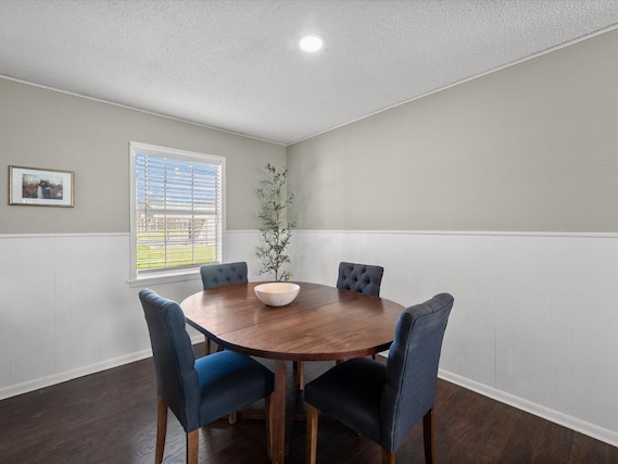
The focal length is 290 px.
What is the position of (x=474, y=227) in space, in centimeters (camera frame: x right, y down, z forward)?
(140, -4, 250)

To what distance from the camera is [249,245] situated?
4.02 metres

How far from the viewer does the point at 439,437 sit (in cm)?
192

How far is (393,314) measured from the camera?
6.21 ft

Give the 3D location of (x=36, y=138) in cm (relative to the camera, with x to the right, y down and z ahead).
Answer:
(-234, -80, 249)

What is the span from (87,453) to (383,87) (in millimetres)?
3430

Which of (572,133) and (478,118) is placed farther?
(478,118)

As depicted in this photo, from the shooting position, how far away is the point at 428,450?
1582mm

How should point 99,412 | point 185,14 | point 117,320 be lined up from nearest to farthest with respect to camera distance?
point 185,14 < point 99,412 < point 117,320

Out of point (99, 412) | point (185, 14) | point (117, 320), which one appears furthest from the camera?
point (117, 320)

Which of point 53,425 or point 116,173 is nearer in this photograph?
point 53,425

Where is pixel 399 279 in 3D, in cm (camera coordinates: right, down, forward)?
(92, 49, 302)

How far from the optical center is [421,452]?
1794 mm

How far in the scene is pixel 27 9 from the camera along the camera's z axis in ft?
5.45

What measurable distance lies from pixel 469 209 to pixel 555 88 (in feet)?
3.28

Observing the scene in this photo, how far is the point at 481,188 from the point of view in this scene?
96.8 inches

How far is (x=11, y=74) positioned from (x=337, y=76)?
2633mm

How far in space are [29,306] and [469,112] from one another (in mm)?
4087

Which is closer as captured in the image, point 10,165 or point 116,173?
point 10,165

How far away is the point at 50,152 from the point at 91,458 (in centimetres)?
241

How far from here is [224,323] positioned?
1728 millimetres

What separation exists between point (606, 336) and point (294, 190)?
11.4 feet

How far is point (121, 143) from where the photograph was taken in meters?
2.94
